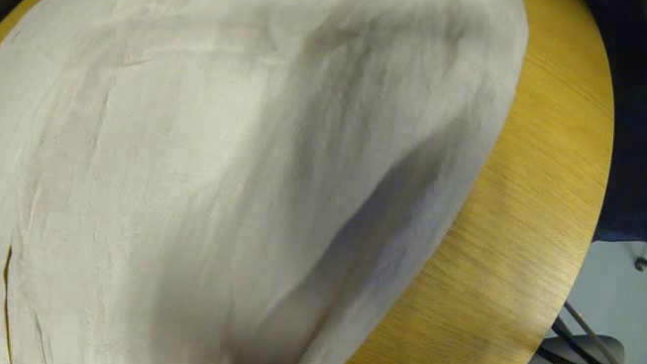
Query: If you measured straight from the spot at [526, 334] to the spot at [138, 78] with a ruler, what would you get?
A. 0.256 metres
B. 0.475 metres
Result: A
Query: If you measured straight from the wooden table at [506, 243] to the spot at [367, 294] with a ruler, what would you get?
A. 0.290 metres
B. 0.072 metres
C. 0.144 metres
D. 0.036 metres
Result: B
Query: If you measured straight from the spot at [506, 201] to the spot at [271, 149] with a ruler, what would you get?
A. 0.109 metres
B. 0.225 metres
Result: A
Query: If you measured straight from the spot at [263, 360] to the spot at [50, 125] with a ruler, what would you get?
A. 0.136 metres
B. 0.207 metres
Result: B
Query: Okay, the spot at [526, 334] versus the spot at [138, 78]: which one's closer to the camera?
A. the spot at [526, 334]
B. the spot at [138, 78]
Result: A
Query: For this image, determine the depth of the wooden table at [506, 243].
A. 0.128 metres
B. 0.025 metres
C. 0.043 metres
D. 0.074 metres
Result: A
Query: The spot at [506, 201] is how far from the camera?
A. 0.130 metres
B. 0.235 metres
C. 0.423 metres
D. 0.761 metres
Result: A
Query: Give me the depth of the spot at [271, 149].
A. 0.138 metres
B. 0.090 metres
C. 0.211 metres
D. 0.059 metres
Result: A
